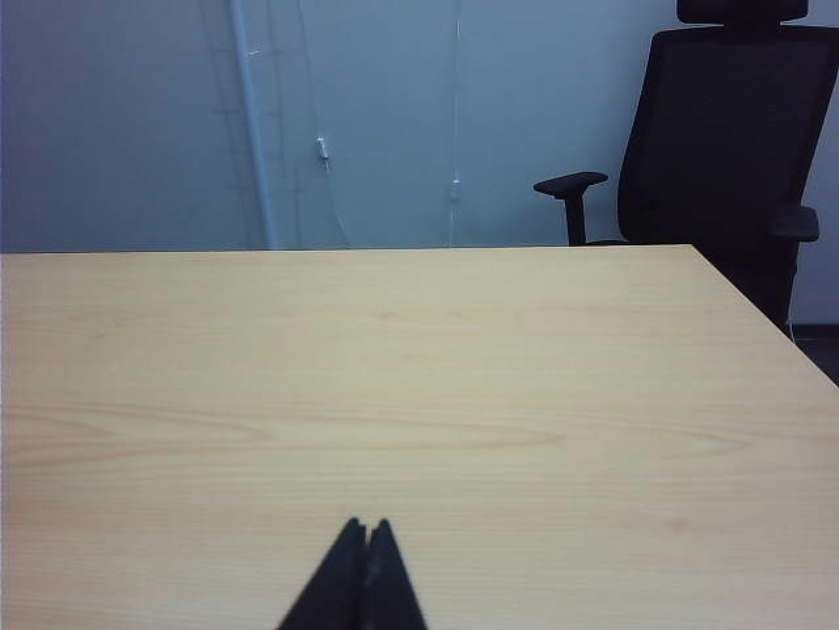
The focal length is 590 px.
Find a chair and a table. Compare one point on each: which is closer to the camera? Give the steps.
Chair: at (728, 146), depth: about 144.2 cm
Table: at (395, 395), depth: about 44.1 cm
Compare the depths: 44.1 < 144.2
Answer: table
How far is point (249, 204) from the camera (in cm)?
192.4
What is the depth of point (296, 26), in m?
1.700
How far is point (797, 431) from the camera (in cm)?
38.7
